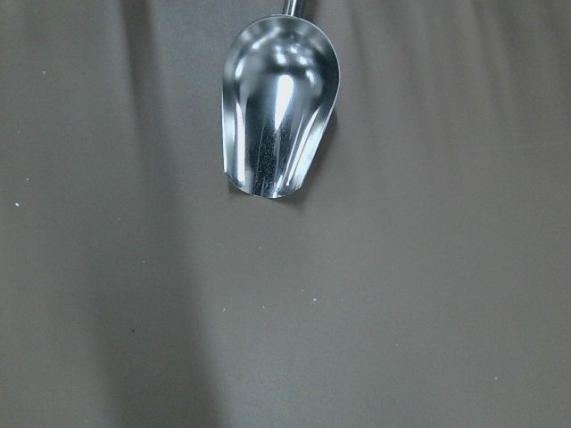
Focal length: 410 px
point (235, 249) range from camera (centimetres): 36.8
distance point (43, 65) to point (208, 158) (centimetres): 16.7
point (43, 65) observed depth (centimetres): 36.5
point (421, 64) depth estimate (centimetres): 38.8
